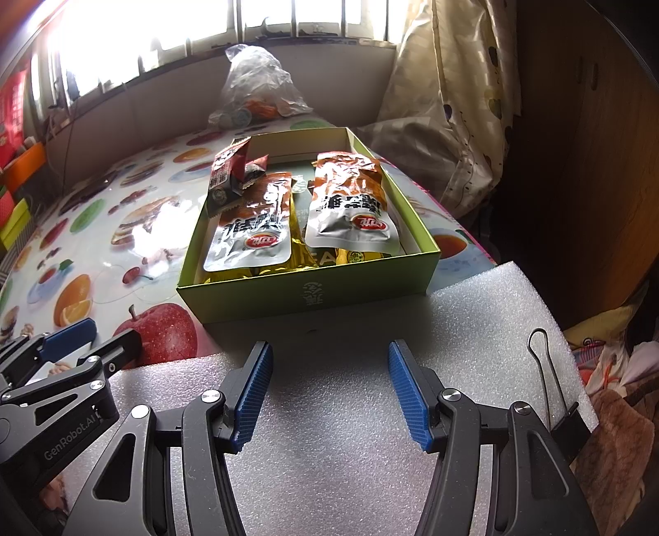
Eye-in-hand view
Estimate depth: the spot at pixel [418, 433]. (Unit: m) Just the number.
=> 0.068
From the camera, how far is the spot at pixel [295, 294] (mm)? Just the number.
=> 135
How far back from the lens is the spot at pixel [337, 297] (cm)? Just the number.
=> 14.4
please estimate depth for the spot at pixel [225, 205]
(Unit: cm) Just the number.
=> 16.5
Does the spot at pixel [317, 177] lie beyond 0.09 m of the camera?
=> Yes.
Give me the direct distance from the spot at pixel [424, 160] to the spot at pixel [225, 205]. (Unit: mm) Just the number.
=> 529
